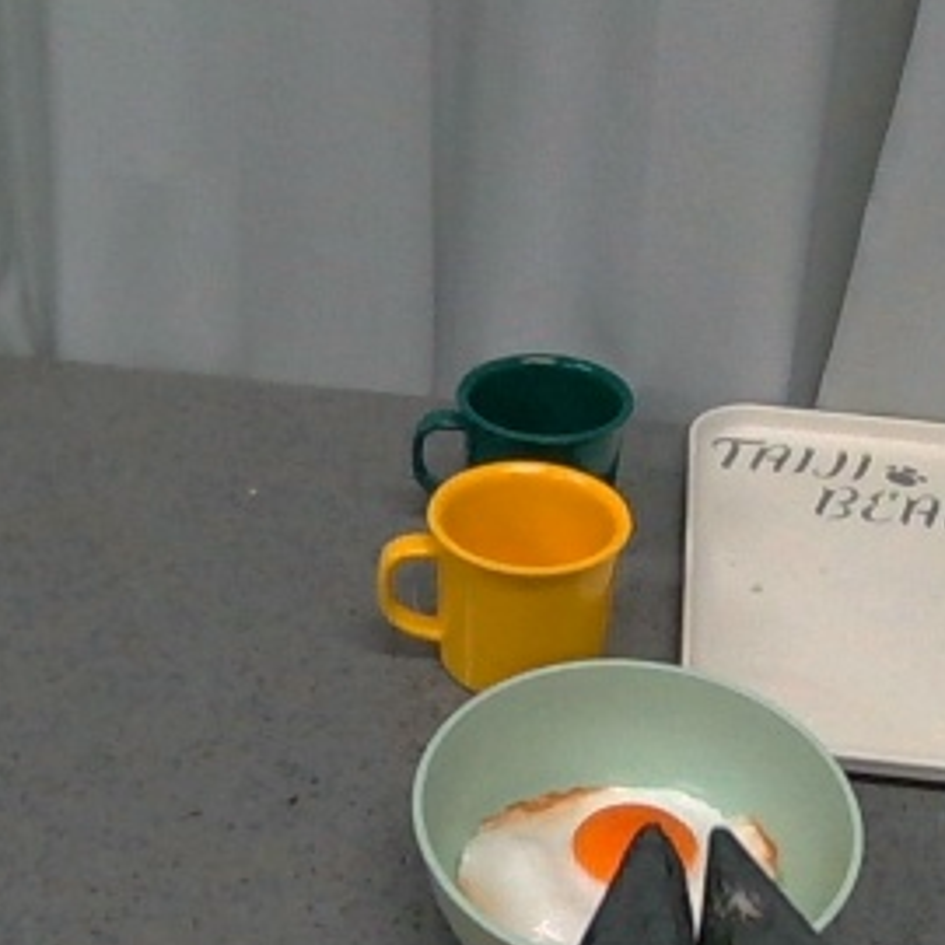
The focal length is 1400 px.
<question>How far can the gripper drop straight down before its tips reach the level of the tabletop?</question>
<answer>around 27.1 centimeters</answer>
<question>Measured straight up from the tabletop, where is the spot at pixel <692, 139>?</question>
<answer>around 15.4 centimeters</answer>
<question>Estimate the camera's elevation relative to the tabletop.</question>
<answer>around 34.4 centimeters</answer>
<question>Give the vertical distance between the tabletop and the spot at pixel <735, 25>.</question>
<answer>around 20.6 centimeters</answer>
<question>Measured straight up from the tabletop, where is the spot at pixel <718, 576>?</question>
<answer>around 0.0 centimeters</answer>
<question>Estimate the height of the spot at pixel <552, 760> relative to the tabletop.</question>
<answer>around 3.3 centimeters</answer>
